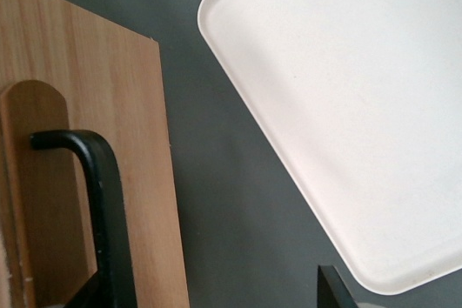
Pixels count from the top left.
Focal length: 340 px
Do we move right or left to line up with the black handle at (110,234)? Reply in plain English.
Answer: With the gripper as reference, the black handle at (110,234) sits to the left.
